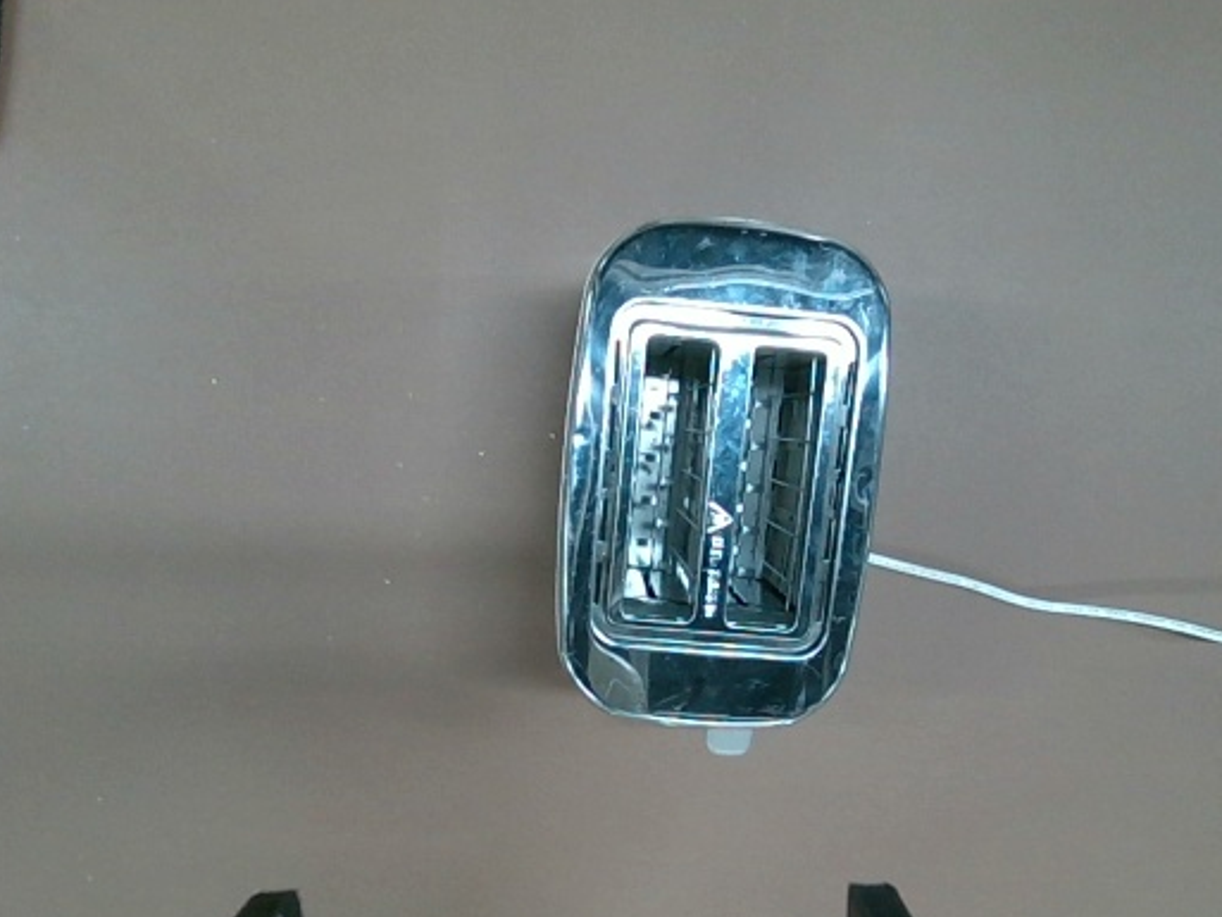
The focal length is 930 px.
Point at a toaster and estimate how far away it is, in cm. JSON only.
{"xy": [722, 489], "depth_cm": 45.7}
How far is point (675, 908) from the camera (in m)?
0.682
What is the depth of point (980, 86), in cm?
60.1
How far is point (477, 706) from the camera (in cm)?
65.1
